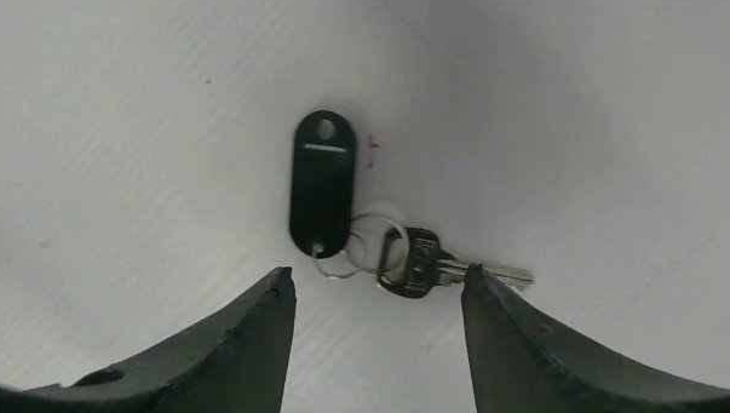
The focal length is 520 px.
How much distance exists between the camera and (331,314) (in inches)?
7.26

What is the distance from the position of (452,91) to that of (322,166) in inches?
1.89

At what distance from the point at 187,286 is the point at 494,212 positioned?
110 mm

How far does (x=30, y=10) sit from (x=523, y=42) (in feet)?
0.518

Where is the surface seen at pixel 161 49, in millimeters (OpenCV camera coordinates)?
(-65, -51, 171)

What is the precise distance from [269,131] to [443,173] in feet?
0.194

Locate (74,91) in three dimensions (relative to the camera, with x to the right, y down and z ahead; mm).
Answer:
(-96, -38, 175)

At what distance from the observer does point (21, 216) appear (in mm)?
185

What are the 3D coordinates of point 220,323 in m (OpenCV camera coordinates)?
(-0.027, 0.022, 0.100)

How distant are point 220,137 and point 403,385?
0.108 m

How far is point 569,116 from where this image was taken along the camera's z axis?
0.544 feet

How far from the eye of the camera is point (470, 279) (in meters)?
0.136

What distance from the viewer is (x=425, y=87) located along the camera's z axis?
0.548 feet

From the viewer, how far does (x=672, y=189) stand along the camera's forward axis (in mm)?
168

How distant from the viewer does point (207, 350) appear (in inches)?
3.34

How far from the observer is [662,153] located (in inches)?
6.52

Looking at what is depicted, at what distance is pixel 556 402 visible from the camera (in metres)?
0.068

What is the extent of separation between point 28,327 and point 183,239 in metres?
0.070
